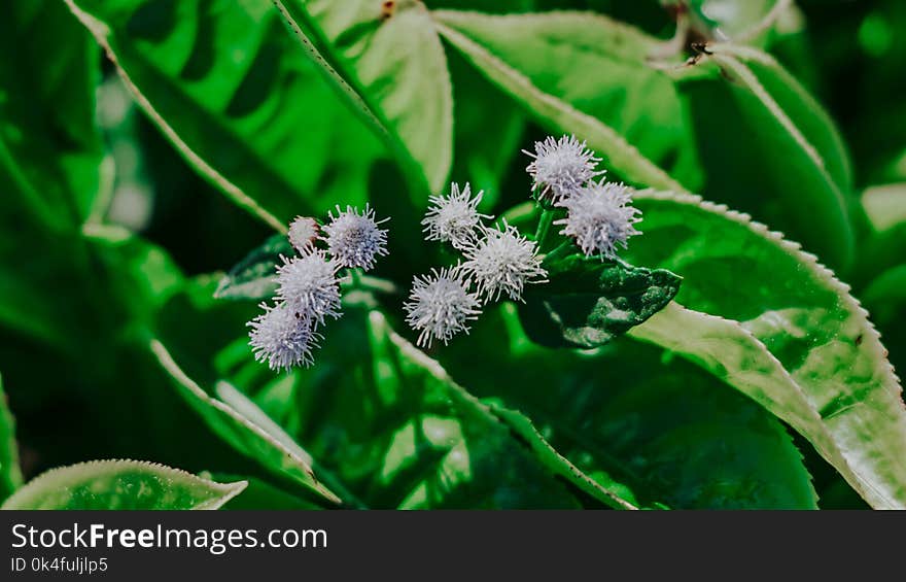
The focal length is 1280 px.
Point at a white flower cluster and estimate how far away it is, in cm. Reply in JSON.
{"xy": [314, 284], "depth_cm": 11.2}
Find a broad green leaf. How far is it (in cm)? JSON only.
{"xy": [635, 419], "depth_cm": 11.7}
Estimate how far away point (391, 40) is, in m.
0.115
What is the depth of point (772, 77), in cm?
11.9
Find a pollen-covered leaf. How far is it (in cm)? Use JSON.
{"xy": [593, 300], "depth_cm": 10.8}
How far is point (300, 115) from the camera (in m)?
0.124
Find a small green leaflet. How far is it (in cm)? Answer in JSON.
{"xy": [255, 272], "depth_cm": 11.8}
